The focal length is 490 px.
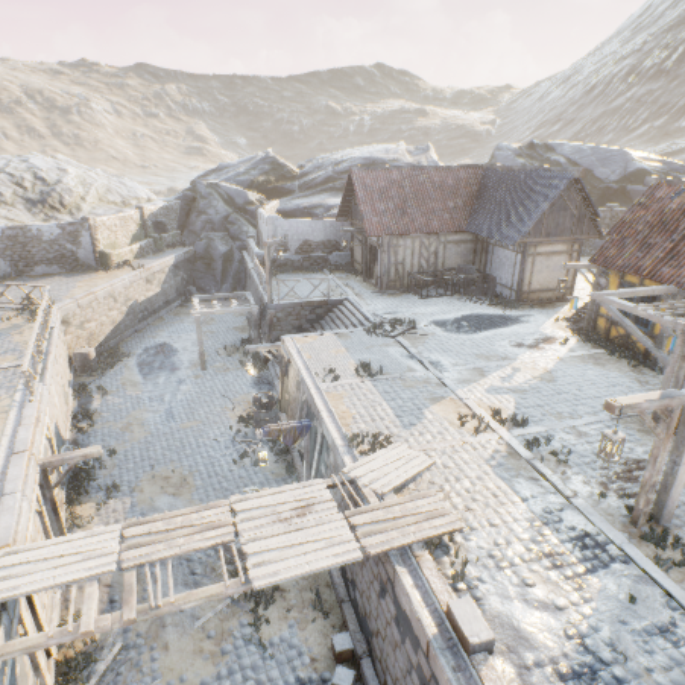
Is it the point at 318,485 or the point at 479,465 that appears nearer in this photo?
the point at 318,485

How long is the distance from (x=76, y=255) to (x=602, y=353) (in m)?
29.4

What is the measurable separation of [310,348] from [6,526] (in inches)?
440

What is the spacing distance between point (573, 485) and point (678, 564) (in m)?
2.46

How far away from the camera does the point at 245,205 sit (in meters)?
37.9

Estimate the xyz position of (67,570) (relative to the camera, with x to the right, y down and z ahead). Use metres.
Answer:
(-4.82, 3.99, 8.25)

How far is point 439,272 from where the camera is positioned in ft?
86.4

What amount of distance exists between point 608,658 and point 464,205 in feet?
74.8

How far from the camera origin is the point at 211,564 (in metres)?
12.9

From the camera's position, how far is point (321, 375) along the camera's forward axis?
16.3 metres

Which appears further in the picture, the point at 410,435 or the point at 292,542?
the point at 410,435

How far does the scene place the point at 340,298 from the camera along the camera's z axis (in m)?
24.7

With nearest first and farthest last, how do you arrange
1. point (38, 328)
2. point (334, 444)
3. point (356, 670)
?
point (356, 670) < point (334, 444) < point (38, 328)

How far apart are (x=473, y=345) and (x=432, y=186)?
454 inches

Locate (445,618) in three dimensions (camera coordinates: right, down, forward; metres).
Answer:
(1.64, 4.43, 7.69)

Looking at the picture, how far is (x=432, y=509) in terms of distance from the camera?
9768mm

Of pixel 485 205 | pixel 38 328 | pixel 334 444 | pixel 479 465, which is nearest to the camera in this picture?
pixel 479 465

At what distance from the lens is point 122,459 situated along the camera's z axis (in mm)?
17272

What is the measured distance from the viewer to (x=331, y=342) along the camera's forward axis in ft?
62.8

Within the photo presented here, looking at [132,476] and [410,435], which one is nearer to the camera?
[410,435]

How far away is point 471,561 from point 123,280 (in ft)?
84.4

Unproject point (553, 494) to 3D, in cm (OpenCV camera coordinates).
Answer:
(461, 333, 1068)

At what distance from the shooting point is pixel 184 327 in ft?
99.6
